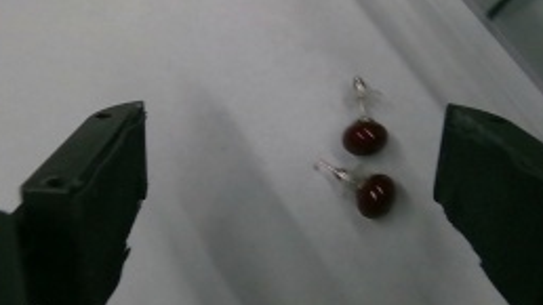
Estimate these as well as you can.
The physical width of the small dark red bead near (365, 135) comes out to 0.4 in.
